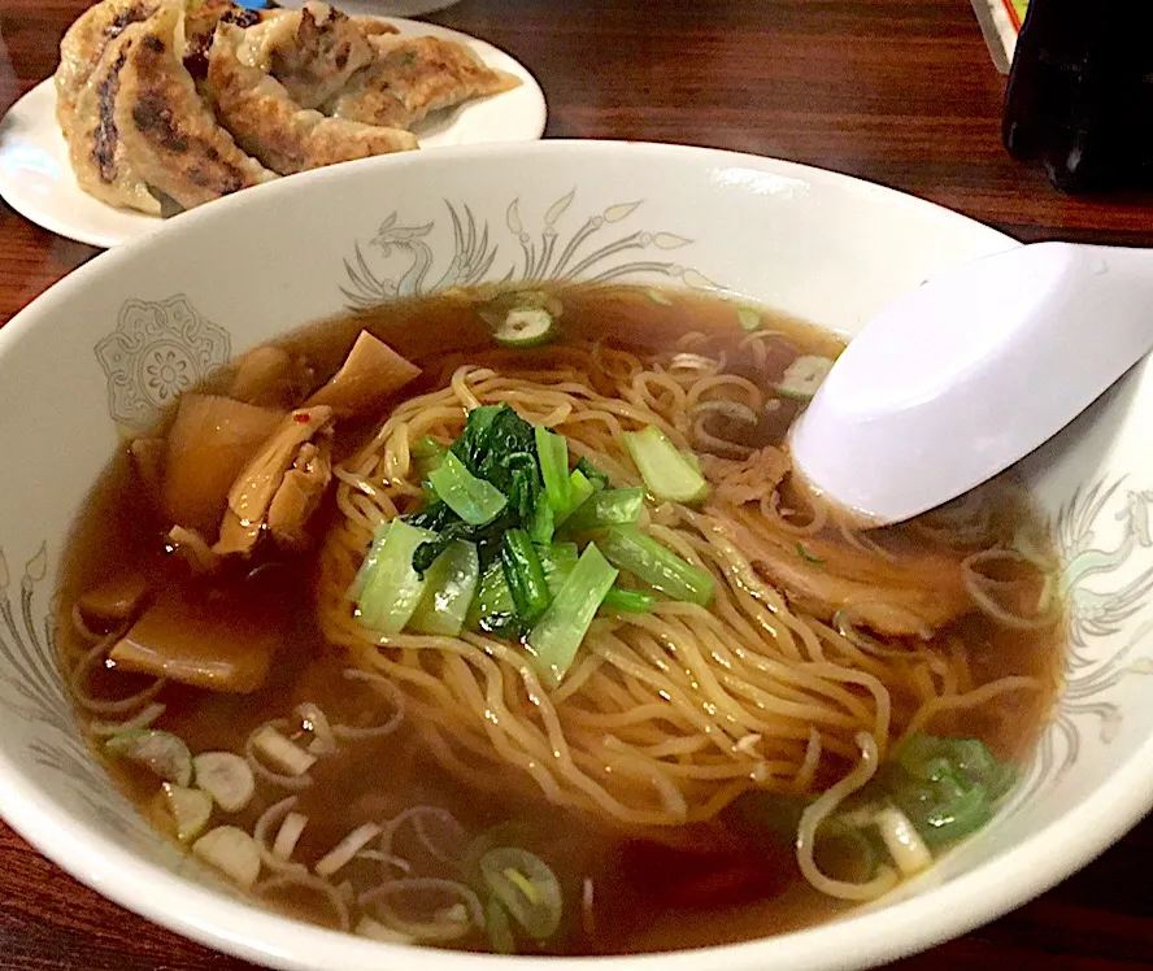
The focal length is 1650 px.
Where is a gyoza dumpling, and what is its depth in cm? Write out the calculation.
Location: (282, 114)
Opposite edges: (209, 73), (404, 151)
Size in the image = sqrt((404 - 209)^2 + (151 - 73)^2) = 210 px
Real size ≈ 6.7 cm
Depth = focal length * real size / size in the image = 1650 * 6.7 / 210 = 52.6 cm
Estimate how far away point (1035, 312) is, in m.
0.368
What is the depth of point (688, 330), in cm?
46.4
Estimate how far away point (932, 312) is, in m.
0.390
